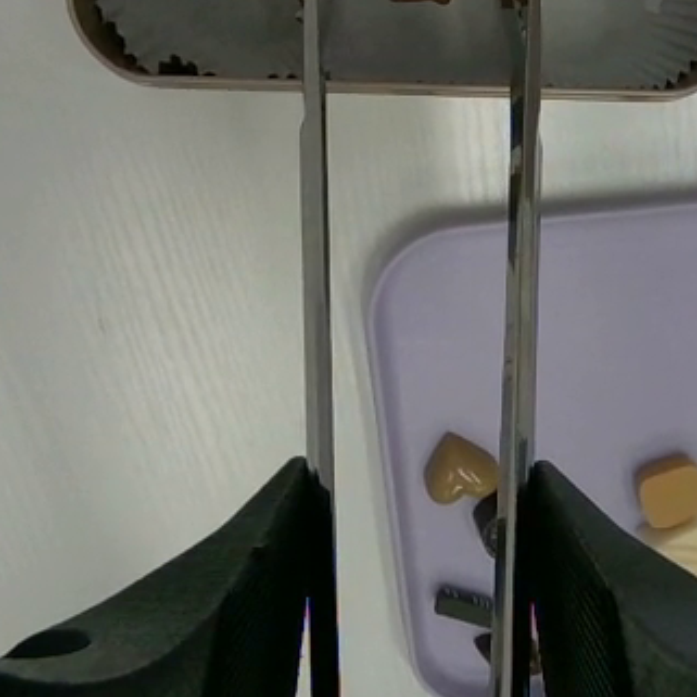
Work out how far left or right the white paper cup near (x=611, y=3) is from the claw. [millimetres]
Right by 61 millimetres.
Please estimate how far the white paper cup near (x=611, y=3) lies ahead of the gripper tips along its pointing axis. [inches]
7.4 inches.
